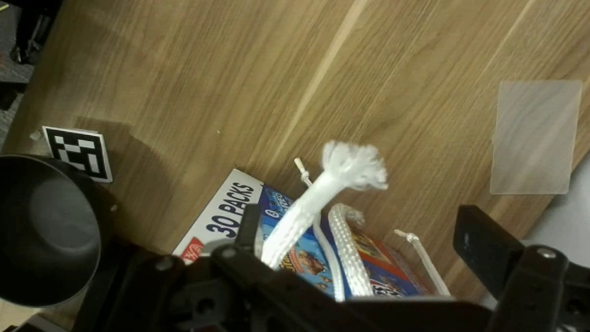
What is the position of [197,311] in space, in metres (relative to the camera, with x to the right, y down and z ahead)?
(-0.030, 0.045, 0.112)

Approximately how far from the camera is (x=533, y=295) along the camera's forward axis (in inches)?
3.49

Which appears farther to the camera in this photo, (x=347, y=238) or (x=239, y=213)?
(x=239, y=213)

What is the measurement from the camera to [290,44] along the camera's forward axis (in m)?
0.408

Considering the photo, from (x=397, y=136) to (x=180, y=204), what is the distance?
277mm

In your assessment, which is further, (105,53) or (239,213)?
(105,53)

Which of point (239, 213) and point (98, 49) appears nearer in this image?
point (239, 213)

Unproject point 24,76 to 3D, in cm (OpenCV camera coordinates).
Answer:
(-76.9, -25.4, 102.1)

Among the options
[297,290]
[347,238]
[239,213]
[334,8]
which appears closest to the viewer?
[297,290]

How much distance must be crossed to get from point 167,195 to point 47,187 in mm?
141

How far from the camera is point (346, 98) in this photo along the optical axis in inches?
16.51

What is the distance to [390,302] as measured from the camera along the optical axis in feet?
0.311

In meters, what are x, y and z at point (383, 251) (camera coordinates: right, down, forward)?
(0.099, 0.095, 0.403)

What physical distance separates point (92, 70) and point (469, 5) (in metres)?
0.432

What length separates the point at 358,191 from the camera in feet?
1.444

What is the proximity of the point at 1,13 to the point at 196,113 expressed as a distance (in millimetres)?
1031

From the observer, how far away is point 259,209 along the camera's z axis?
145 millimetres

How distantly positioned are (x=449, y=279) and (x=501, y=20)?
12.33 inches

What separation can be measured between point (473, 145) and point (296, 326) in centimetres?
41.3

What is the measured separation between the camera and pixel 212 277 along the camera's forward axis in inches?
4.39

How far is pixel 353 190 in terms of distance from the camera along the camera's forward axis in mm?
440

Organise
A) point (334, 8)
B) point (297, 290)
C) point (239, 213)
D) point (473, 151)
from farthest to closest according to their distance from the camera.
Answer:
point (473, 151)
point (334, 8)
point (239, 213)
point (297, 290)

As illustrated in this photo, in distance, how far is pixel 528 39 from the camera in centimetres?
40.6
